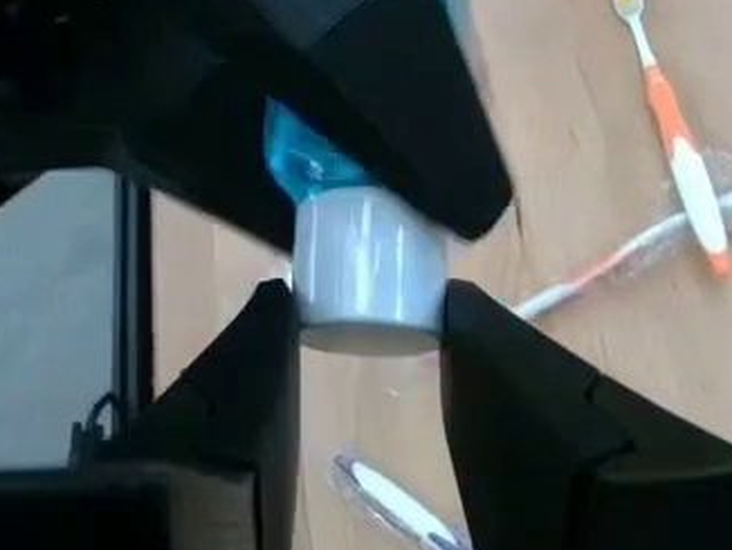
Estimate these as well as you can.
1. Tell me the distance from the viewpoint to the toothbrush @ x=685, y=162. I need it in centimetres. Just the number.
33.8
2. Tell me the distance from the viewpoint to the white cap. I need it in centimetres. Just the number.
9.5
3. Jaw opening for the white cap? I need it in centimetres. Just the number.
2.1
